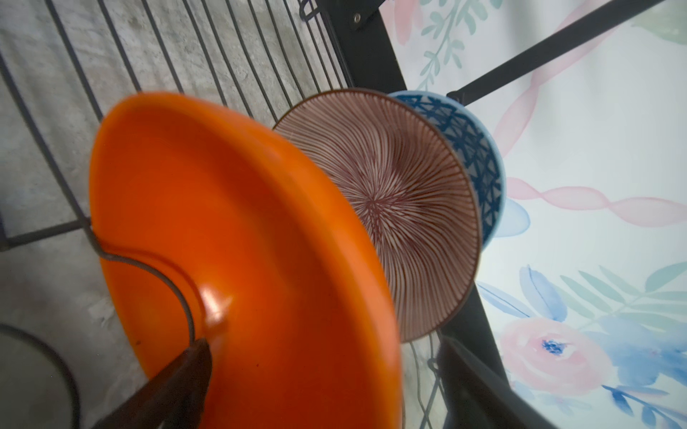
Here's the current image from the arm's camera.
**Question:** From the fingertips, how far forward (along the gripper axis) is the blue triangle-patterned bowl at pixel (471,140) in inches? Tell me briefly.
**Answer:** Approx. 2.8 inches.

**Question:** Does aligning the hand with the blue triangle-patterned bowl at pixel (471,140) involve moving right? Yes or no?
**Answer:** yes

**Question:** Give the lateral move that would center the gripper on the black dish rack at pixel (354,58). (in inches) Tell me briefly.
**Answer:** That's 1.2 inches to the right.

**Question:** Teleop check: in the wrist view, should I jog up or down to line up with the blue triangle-patterned bowl at pixel (471,140), and how far in inches? Tell me briefly.
**Answer:** About 2.5 inches up.

**Question:** From the fingertips, how far forward (along the gripper axis) is the black dish rack at pixel (354,58) in inches? Tell me briefly.
**Answer:** Something like 7.8 inches.

